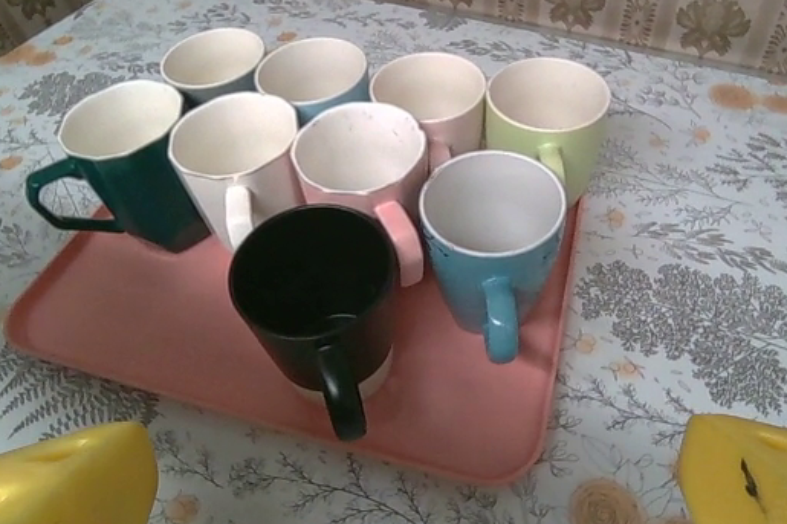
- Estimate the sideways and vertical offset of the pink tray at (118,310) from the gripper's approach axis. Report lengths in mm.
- left 209 mm and down 169 mm
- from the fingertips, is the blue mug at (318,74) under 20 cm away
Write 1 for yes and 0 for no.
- 0
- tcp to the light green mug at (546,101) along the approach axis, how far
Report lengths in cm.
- 35.8 cm
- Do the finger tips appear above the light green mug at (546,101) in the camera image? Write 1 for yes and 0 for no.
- 0
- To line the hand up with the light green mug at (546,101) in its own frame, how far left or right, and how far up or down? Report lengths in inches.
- right 4.0 in and down 1.3 in
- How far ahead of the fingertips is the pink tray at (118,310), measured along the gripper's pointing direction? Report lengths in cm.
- 29.2 cm
